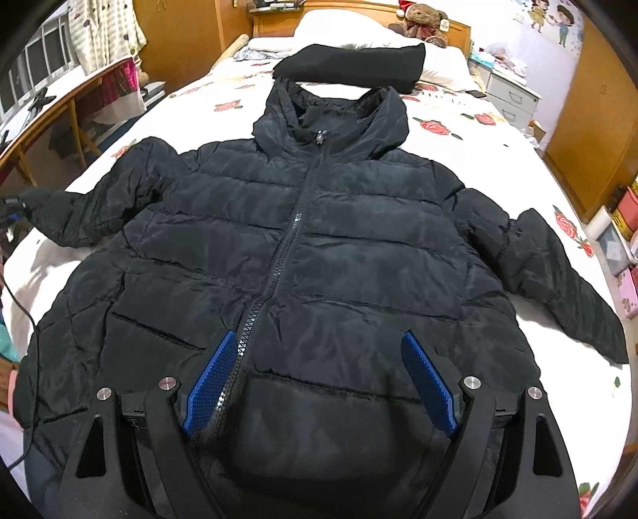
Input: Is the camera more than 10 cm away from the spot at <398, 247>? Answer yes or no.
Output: yes
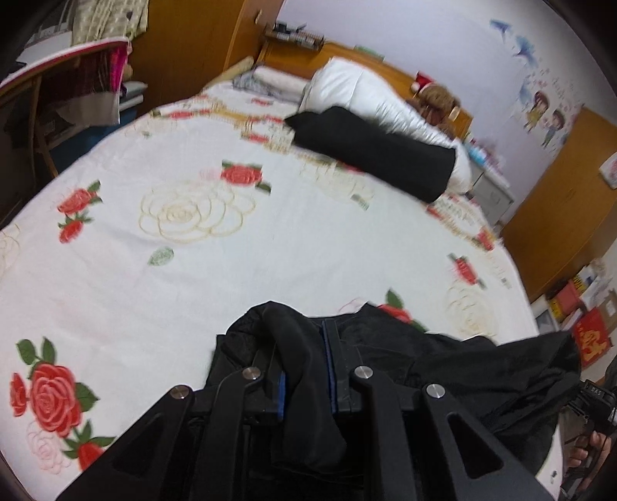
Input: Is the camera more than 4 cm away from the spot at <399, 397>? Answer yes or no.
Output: yes
